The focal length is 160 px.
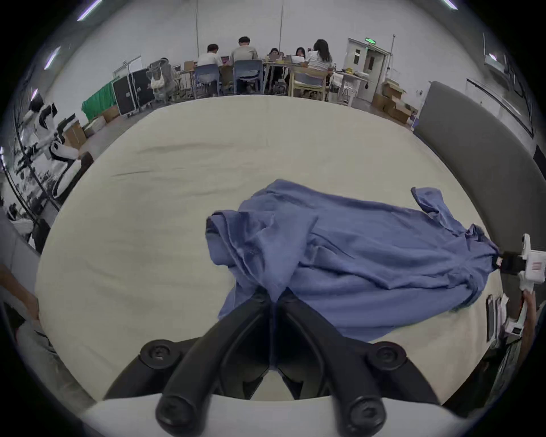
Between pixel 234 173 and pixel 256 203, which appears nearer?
pixel 256 203

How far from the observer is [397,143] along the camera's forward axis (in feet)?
1.867

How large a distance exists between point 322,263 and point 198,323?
0.594 ft

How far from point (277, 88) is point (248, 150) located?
156.52 inches

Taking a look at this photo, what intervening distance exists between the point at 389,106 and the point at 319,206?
580.7 cm

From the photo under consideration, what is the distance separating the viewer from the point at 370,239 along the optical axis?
202 millimetres

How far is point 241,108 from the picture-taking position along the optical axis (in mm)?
648

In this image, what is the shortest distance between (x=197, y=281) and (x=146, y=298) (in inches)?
3.79

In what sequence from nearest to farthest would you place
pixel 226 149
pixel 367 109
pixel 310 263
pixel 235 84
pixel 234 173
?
pixel 310 263, pixel 234 173, pixel 226 149, pixel 235 84, pixel 367 109

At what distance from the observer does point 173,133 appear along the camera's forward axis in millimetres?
479

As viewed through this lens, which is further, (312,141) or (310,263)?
(312,141)

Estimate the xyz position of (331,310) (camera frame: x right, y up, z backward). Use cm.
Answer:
(6.4, -10.1, -15.4)

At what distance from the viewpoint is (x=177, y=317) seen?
0.172 metres

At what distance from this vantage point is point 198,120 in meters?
0.552

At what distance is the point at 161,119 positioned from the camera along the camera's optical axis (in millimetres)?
632

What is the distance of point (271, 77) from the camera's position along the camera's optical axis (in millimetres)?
2711

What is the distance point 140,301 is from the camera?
0.569 feet

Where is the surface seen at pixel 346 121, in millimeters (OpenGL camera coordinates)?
(357, 477, -640)

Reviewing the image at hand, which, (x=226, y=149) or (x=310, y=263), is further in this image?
(x=226, y=149)

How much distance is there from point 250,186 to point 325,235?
0.182m

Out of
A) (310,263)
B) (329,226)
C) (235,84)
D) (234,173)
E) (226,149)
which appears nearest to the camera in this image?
(310,263)

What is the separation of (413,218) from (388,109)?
226.90 inches

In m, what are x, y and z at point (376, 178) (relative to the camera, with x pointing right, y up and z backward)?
(0.275, 0.108, -0.367)
